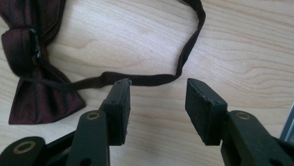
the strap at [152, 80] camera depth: 13.8 centimeters
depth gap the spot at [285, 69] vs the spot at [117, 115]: 6.8 centimeters
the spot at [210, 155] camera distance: 14.6 centimeters
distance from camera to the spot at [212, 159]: 14.6 centimeters
